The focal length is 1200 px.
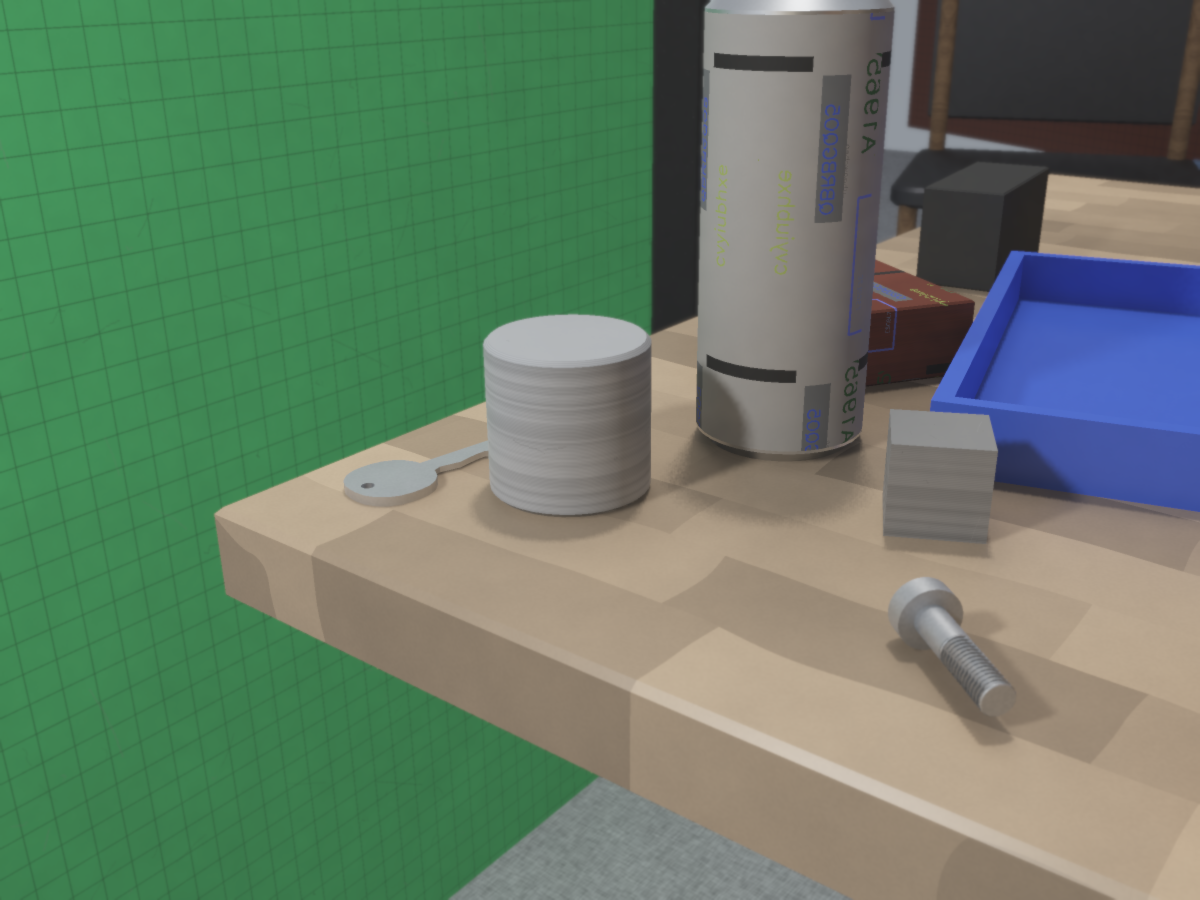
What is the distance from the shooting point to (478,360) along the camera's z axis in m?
0.936

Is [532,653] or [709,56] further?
[709,56]

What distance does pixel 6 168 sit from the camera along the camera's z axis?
617 mm

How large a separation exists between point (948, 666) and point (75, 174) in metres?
0.567

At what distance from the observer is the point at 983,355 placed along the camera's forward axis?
41.7cm

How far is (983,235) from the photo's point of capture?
54.1 centimetres

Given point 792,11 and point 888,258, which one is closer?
point 792,11

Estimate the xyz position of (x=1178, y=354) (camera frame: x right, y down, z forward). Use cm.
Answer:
(21.8, -3.6, 45.2)

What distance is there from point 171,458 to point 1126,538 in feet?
1.902

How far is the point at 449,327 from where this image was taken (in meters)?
0.902

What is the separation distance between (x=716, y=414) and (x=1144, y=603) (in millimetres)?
134

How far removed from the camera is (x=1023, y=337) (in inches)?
18.65

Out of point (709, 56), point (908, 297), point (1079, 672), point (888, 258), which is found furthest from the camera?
point (888, 258)

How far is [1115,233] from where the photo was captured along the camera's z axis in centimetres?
66.0

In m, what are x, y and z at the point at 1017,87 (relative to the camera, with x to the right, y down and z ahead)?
(0.696, -0.604, 2.000)

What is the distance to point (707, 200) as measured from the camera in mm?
352

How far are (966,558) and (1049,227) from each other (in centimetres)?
43.0
